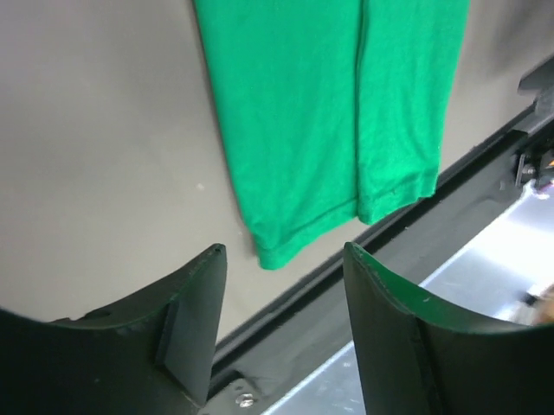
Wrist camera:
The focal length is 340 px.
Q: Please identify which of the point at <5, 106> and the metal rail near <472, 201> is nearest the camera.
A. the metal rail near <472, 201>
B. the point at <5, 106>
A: B
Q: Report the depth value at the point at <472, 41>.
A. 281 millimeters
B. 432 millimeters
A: A
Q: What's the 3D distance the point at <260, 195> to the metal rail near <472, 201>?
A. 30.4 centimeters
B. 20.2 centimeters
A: A
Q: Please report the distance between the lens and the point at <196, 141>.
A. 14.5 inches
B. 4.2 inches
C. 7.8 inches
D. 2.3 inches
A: C
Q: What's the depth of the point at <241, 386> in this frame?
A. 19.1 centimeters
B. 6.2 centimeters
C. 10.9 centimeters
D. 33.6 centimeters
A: D
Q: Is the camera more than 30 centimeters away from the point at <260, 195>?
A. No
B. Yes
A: A
